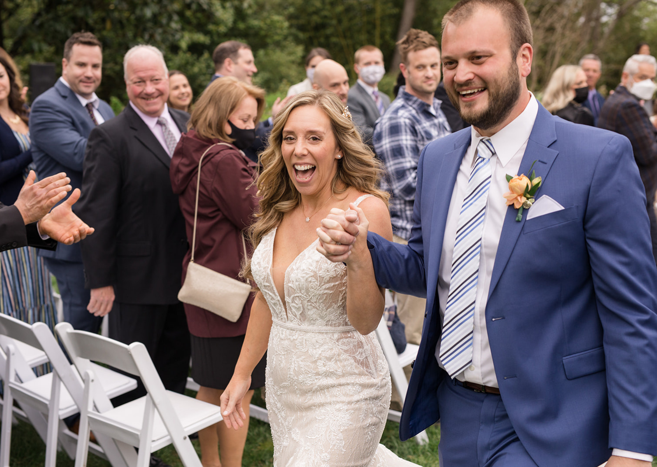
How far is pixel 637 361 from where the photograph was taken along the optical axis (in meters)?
1.69

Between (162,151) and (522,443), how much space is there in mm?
3018

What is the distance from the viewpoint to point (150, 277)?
13.2 ft

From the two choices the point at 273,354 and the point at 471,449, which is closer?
the point at 471,449

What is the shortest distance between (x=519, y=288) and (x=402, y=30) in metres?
23.9

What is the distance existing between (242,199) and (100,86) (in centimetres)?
1447

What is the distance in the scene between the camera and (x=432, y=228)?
2057 millimetres

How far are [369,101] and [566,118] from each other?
202cm

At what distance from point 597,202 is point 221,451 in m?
2.65

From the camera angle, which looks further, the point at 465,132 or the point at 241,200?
the point at 241,200

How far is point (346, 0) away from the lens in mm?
24484

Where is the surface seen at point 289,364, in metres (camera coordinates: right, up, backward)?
(-0.17, -0.55, -2.62)

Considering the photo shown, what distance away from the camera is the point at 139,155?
13.0 feet

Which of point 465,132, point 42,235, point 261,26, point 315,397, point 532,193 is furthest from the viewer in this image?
point 261,26

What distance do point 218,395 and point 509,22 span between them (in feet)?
9.02

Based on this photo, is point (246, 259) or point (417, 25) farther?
point (417, 25)

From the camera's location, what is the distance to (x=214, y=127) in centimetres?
372

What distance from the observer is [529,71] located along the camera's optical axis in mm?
1963

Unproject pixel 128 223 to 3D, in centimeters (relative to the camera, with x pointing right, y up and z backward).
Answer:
(-129, 7, -400)

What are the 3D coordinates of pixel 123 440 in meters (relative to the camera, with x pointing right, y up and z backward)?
(-1.03, -1.04, -3.11)

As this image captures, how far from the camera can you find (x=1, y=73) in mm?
4754

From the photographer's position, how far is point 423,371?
2109 millimetres

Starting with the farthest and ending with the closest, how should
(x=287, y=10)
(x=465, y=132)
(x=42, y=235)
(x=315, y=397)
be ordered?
(x=287, y=10) > (x=42, y=235) > (x=315, y=397) > (x=465, y=132)
